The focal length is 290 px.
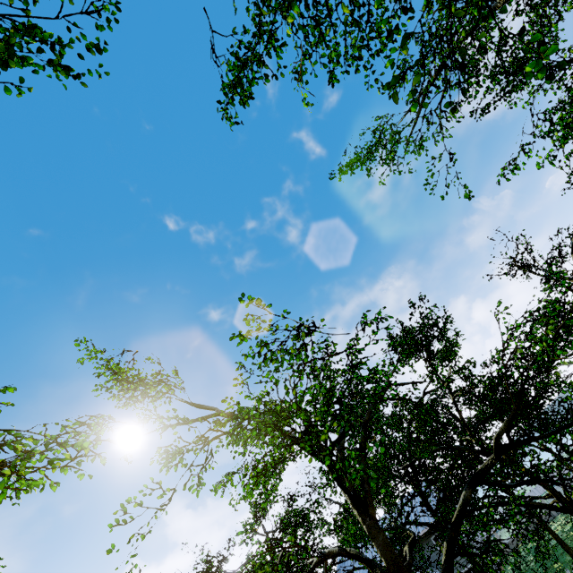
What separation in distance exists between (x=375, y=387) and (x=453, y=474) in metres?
9.84

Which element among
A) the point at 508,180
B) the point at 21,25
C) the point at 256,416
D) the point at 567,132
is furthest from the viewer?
the point at 508,180

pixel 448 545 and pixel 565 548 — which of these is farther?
pixel 565 548

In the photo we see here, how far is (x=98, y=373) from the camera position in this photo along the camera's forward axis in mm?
8383

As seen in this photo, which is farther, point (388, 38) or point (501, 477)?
point (501, 477)

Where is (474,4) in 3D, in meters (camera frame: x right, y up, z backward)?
(8.70, 13.05, -13.28)

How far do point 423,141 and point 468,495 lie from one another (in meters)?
20.7

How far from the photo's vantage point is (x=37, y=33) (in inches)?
328

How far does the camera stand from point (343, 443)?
9664 millimetres

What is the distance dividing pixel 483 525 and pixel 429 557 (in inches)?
129

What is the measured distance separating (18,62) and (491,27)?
1209 inches

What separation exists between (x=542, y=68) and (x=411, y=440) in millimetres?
13315

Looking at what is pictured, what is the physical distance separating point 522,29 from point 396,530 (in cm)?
1525

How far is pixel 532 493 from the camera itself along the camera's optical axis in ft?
170

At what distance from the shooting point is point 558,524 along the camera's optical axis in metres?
29.5

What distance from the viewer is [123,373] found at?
8805 millimetres

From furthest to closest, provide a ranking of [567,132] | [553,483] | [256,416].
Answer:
1. [567,132]
2. [553,483]
3. [256,416]

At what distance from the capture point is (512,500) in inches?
321

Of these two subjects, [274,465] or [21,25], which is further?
[274,465]

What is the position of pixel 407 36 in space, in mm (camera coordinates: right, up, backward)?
(1226, 2530, -2896)

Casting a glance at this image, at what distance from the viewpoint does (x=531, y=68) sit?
105 inches

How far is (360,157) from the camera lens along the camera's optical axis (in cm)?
2805

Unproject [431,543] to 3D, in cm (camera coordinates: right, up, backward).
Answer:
(1445, -2564, -2864)
